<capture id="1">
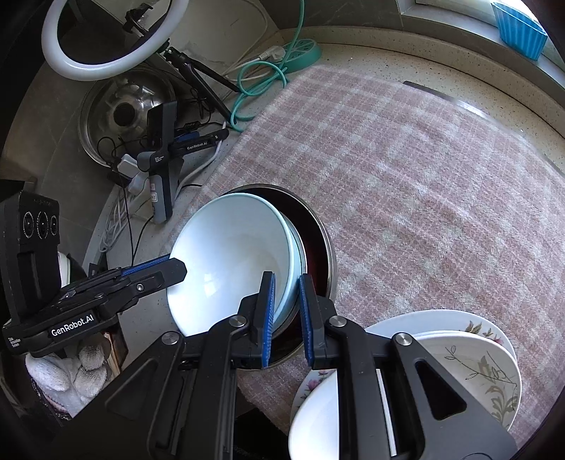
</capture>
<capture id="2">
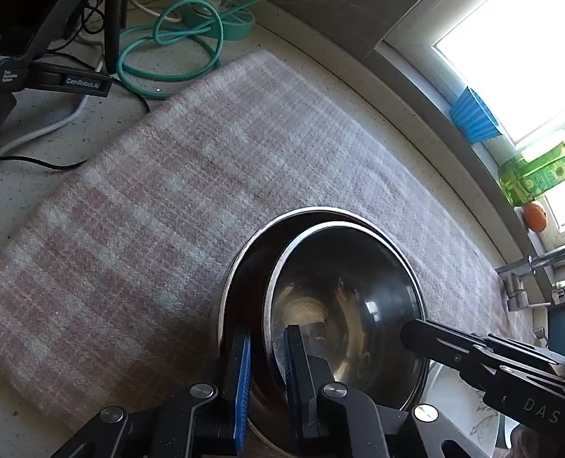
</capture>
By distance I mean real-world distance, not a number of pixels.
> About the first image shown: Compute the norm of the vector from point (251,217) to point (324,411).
around 157 millimetres
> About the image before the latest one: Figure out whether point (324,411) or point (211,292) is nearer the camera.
point (324,411)
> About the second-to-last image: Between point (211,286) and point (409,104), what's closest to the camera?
point (211,286)
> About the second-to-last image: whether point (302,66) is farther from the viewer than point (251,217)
yes
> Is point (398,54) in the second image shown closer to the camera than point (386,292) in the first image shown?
no
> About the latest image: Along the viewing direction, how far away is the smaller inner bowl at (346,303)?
around 185 millimetres
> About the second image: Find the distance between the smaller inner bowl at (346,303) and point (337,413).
around 120 millimetres
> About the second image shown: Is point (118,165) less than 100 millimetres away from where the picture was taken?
no
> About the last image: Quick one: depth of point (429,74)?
around 467 millimetres
